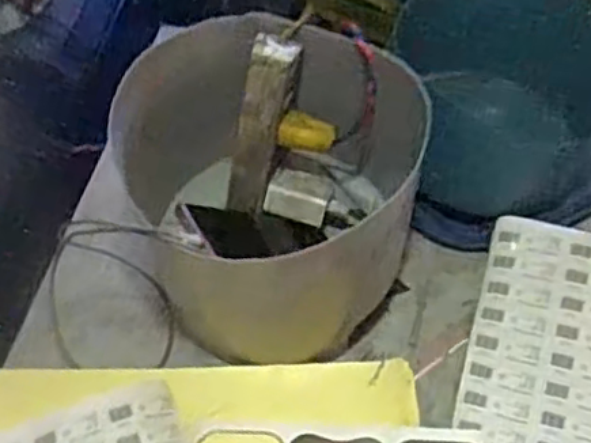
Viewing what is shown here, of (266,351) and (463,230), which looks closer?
(266,351)

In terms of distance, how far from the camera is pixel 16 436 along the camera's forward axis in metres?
0.638

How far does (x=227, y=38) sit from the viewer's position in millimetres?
625

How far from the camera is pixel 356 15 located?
5.135ft

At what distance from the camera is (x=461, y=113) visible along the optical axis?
812 millimetres

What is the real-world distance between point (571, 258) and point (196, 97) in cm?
33.6

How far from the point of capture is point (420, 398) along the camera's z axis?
0.685 meters

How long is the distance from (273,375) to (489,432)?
0.576 ft

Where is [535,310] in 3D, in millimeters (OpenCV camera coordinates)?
(196, 73, 687)

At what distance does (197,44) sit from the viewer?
619 millimetres

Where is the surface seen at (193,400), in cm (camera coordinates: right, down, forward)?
(-8.1, 14.2, 65.7)

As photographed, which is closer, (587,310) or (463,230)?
(587,310)

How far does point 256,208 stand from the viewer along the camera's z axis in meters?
0.691

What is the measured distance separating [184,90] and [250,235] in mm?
143

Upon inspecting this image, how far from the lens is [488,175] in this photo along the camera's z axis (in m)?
0.800

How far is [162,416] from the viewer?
2.108 ft

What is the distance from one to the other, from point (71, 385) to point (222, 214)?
184 millimetres

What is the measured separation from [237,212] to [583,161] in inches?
12.99

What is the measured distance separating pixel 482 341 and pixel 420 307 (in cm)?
7.5

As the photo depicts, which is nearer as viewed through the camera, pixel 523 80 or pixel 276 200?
pixel 276 200

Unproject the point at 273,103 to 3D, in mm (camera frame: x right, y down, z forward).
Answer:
(-17, -91, 655)
